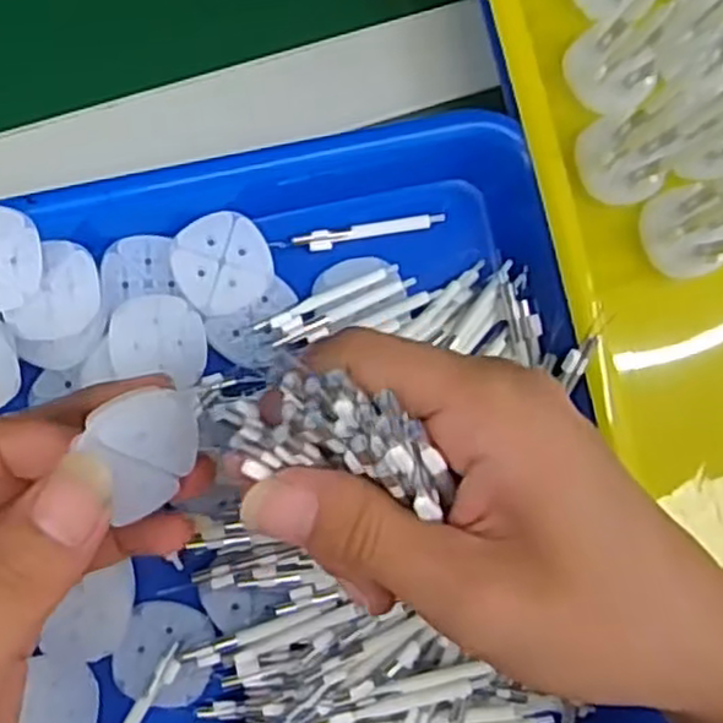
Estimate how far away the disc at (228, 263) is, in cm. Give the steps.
Opposite edges: (223, 210), (223, 315)
Physical size ≈ 3.9 cm
Size in the image = 315 - 210 = 105 px
Focal length ≈ 850 px
Depth = focal length × physical size / size in the image = 850 × 3.9 / 105 = 31.6 cm
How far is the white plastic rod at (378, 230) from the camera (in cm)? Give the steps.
Opposite edges: (290, 243), (445, 220)
Physical size ≈ 6.1 cm
Size in the image = √((445 - 290)² + (243 - 220)²) = 157 px
Depth = focal length × physical size / size in the image = 850 × 6.1 / 157 = 33.0 cm
